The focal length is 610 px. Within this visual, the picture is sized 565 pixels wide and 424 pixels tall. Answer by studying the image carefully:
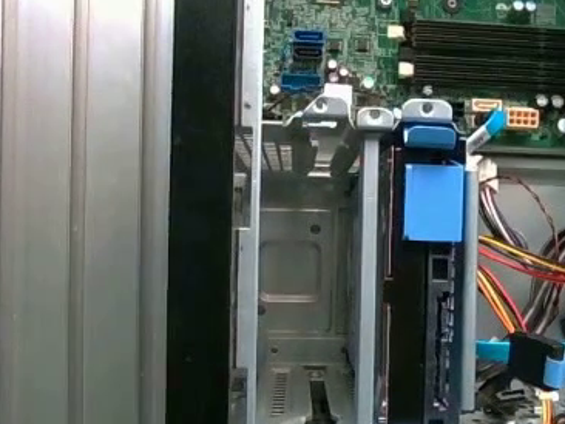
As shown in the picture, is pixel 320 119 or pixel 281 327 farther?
pixel 281 327

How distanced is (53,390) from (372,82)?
0.840ft

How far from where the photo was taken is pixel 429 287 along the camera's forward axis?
0.209 m

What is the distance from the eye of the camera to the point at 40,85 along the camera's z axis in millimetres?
375

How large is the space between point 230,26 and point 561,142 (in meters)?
0.237

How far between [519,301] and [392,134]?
18.3 centimetres

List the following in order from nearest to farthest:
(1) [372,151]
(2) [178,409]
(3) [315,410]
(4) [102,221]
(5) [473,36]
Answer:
(2) [178,409] < (1) [372,151] < (3) [315,410] < (5) [473,36] < (4) [102,221]

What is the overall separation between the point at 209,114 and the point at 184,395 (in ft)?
0.283

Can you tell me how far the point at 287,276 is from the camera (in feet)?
1.187

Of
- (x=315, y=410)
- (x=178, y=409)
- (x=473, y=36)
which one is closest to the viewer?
(x=178, y=409)

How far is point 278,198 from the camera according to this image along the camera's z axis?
1.190 feet

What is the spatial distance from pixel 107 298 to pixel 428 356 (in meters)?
0.222

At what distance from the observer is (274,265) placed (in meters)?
0.362

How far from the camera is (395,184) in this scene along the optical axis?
0.691 feet

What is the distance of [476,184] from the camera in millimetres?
215

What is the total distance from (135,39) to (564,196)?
0.896 feet

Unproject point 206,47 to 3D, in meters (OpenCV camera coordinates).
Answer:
(-0.023, -0.050, 0.193)

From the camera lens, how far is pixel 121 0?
37.7cm

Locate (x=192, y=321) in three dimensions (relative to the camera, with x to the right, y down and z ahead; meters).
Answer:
(-0.027, 0.034, 0.190)

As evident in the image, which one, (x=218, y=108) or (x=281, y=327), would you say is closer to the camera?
(x=218, y=108)

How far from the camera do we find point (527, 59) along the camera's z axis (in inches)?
13.61

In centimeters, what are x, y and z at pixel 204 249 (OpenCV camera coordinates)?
(-2.3, 1.2, 19.1)

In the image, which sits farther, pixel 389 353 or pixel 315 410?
pixel 315 410
